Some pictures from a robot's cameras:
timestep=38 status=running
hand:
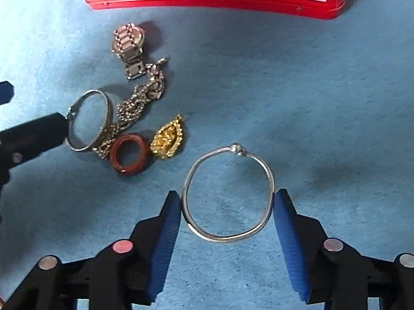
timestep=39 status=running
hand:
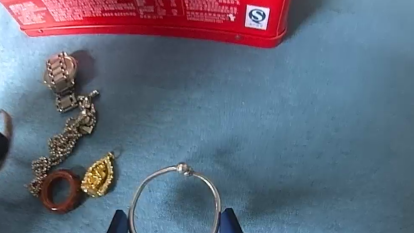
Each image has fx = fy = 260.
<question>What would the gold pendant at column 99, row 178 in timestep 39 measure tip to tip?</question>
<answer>3.0 cm</answer>
